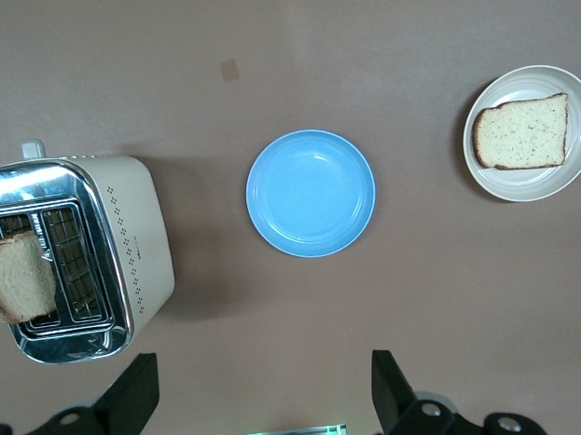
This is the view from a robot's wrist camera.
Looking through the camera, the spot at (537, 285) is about 608 millimeters away.
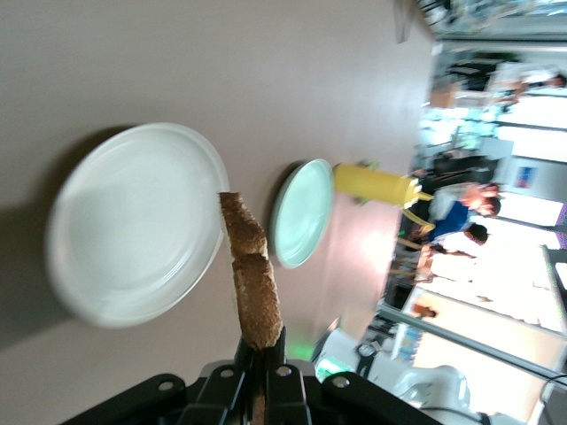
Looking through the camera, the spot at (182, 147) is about 356 millimeters away.
